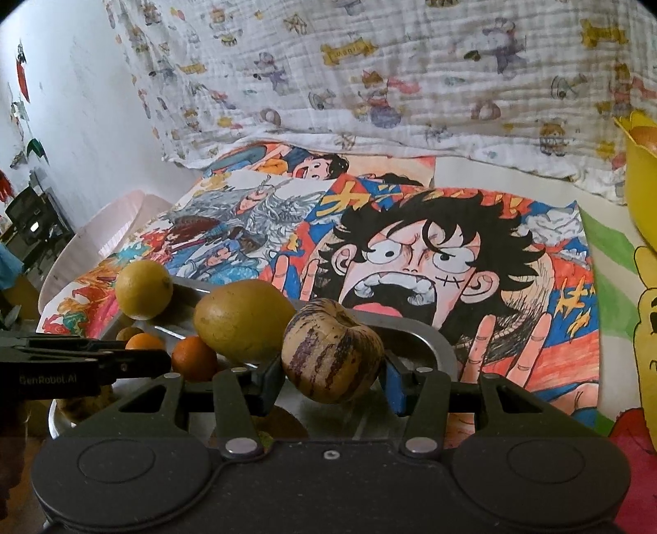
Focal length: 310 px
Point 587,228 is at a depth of 20.1 centimetres.
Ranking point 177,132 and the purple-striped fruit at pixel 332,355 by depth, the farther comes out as point 177,132.
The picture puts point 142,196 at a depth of 80.0 centimetres.
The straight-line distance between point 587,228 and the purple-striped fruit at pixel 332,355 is 25.7 centimetres.
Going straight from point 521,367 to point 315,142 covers 38.7 centimetres.
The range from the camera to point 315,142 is 40.9 centimetres.
